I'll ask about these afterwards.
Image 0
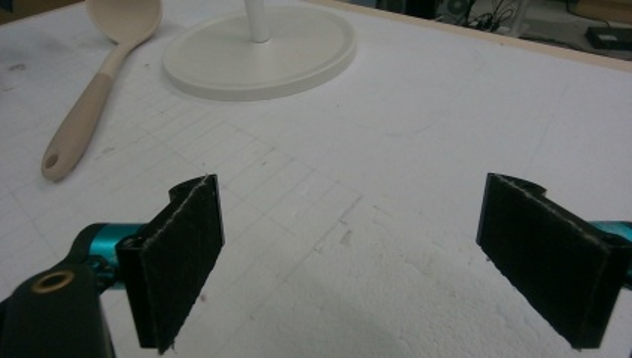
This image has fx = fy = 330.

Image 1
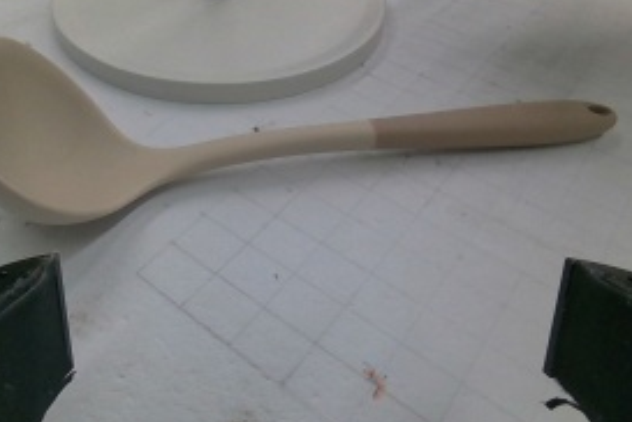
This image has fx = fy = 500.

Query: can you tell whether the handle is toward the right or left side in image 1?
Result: right
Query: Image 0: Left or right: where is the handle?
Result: left
